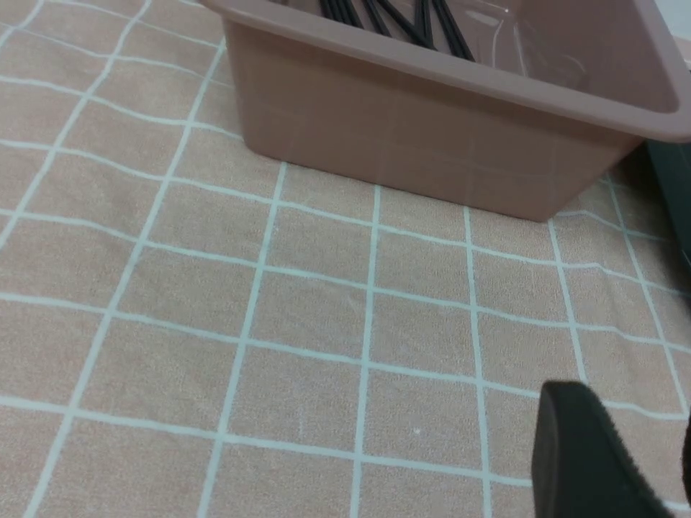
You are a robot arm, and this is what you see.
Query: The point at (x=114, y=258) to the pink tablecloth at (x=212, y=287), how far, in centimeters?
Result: 4 centimeters
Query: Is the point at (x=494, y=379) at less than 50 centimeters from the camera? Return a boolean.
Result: true
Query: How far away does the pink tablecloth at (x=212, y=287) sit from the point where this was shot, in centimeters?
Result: 26 centimeters
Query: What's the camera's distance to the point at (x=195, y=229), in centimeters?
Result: 28 centimeters
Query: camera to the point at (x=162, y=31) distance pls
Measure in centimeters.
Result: 37 centimeters
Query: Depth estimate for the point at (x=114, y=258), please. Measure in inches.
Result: 10 inches
